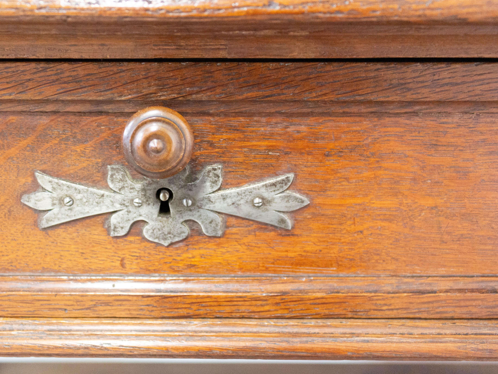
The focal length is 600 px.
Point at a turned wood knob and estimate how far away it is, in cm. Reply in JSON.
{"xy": [157, 142], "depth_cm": 27.9}
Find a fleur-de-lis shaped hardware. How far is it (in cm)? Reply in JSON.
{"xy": [165, 202], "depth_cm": 32.1}
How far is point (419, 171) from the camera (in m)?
0.31
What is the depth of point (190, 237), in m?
0.32
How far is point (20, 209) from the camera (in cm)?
32.3
